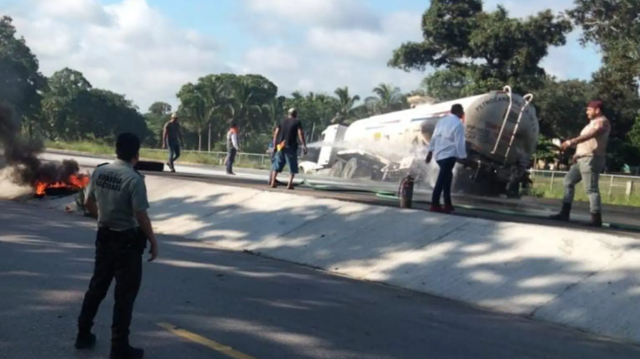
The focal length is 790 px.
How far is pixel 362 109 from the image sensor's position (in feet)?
240

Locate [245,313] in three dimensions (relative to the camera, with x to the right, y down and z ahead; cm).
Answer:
(-64, 117, 683)

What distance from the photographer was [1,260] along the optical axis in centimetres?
886

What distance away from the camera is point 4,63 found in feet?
69.0

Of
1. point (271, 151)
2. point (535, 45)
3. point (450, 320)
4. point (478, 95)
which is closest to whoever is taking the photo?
point (450, 320)

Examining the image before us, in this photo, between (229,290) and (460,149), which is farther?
(460,149)

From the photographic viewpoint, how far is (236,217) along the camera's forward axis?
41.7 feet

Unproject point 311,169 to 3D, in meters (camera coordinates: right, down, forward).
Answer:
(-0.36, -0.40, 32.50)

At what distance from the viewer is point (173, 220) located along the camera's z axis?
45.1 ft

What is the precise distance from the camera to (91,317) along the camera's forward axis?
539 cm

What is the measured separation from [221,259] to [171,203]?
4817 millimetres

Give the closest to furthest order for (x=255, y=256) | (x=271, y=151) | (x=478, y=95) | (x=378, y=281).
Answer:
1. (x=378, y=281)
2. (x=255, y=256)
3. (x=271, y=151)
4. (x=478, y=95)

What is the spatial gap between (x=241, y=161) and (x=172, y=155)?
2608cm

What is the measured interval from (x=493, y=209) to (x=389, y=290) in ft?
18.5

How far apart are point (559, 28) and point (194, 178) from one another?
27.5 m

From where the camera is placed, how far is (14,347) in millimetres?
5427

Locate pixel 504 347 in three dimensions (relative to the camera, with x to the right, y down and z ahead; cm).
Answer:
(146, 132, 627)

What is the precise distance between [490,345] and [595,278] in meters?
2.07

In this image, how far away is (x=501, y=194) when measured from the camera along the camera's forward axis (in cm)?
2114

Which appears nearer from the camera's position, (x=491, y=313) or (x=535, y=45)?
(x=491, y=313)

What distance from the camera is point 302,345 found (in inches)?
232

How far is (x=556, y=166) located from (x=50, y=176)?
44.0 m

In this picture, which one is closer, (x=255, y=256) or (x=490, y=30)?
(x=255, y=256)
